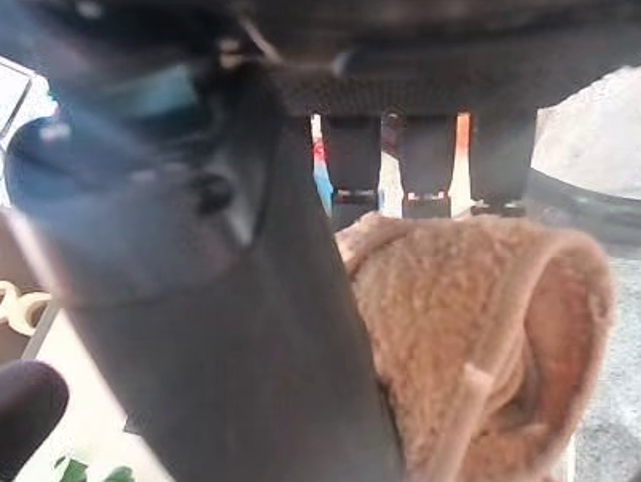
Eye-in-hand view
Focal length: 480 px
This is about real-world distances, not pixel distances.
Prompt: How far off is pixel x=448, y=455 from pixel x=348, y=385?
Response: 1 inch.

Prompt: Please report the distance between the lens and pixel x=503, y=11.
A) 3 inches B) 2 inches
Response: B)

Prompt: How far is pixel x=47, y=260 from where the picture was taken?
A) 2 inches B) 4 inches
Response: A)

